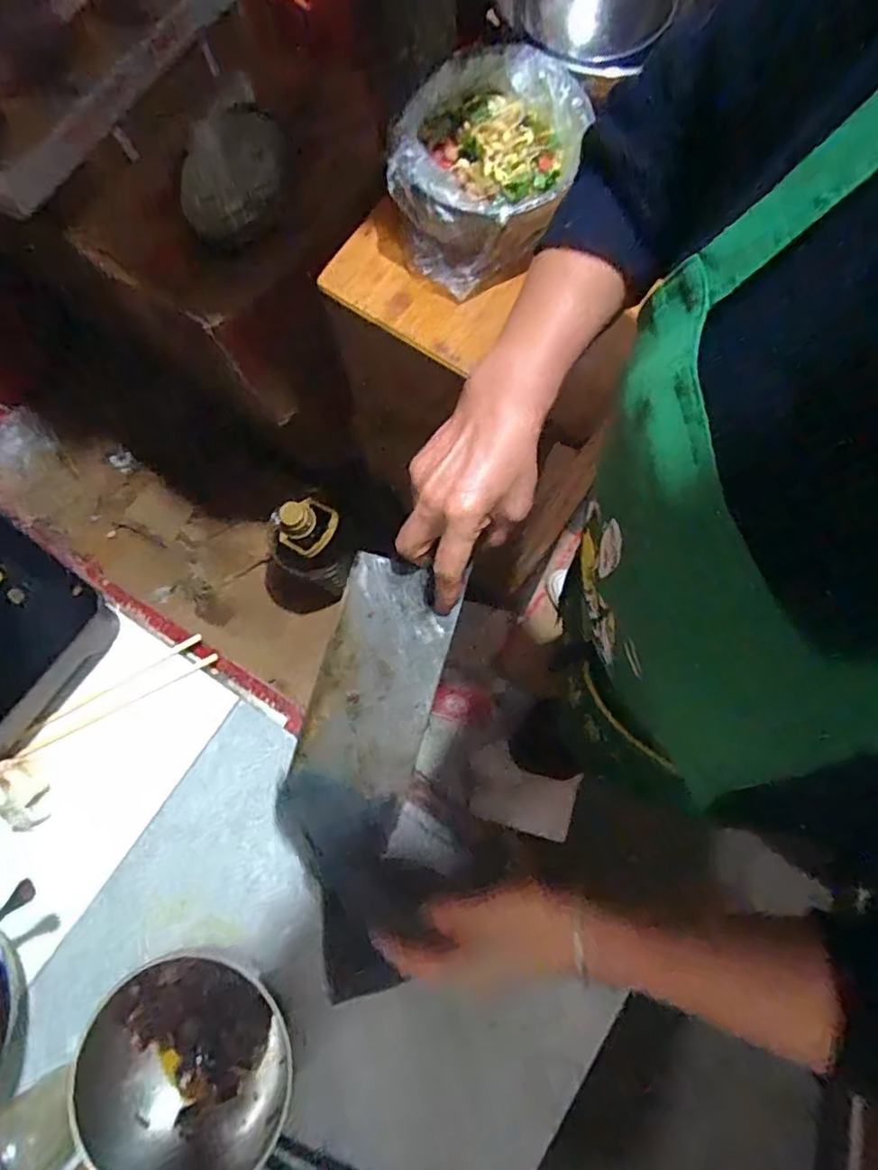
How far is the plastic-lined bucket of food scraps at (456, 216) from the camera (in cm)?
58.7
